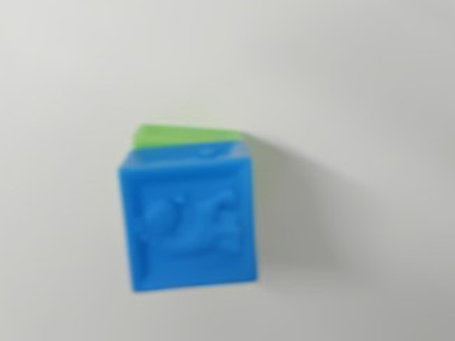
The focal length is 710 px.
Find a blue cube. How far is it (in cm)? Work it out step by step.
Pixel: (185, 192)
Opposite edges: (125, 221), (253, 209)
Size in pixels = sqrt((253 - 125)^2 + (221 - 209)^2) = 129 px
Actual size: about 5.3 cm
Distance from the camera = focal length * actual size / size in pixels = 710 * 5.3 / 129 = 29.2 cm
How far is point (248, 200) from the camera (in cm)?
28.9
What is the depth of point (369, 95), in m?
0.377
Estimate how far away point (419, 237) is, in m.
0.397
